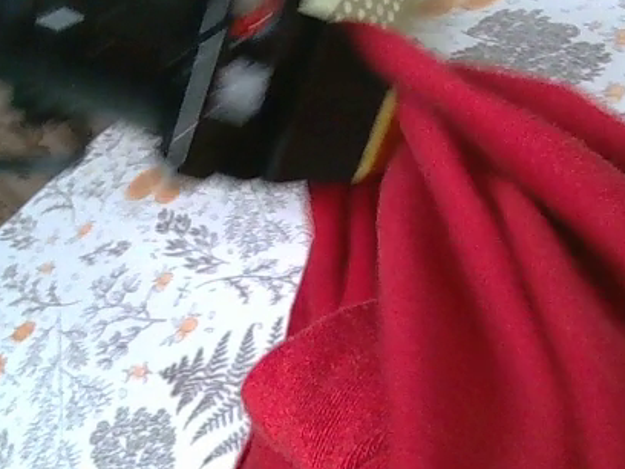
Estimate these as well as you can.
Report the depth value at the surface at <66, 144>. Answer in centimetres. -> It's roughly 72.1 cm from the lens.
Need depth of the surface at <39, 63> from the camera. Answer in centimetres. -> Looks like 16.9 cm.
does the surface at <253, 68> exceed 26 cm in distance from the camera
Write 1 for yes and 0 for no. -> 0
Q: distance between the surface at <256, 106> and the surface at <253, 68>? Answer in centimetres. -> Estimated: 1.0 cm.
